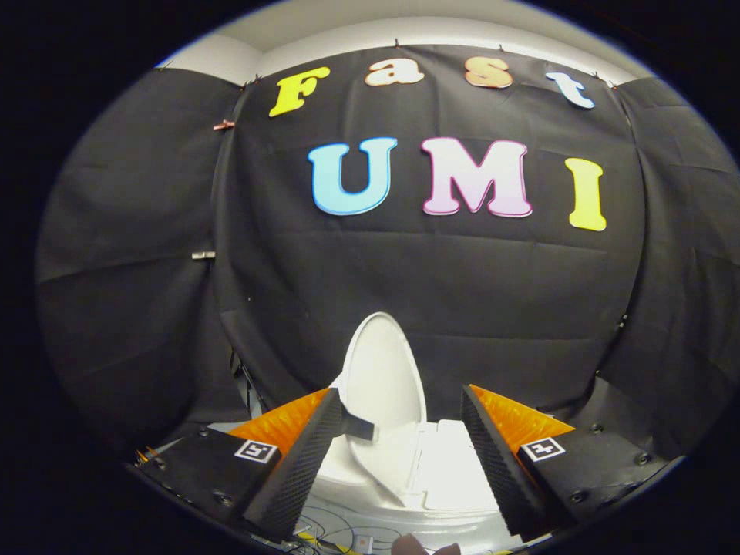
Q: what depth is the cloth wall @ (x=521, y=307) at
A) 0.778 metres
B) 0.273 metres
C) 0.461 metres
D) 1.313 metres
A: A
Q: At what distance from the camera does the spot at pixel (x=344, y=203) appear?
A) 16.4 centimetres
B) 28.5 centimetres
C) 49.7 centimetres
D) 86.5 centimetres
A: D
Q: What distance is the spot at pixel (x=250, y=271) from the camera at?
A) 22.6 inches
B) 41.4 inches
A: B
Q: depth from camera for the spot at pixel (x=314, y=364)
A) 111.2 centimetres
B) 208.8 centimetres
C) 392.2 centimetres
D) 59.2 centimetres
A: A
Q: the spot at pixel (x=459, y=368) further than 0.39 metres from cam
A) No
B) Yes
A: B
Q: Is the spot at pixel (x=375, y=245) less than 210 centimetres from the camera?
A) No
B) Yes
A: B
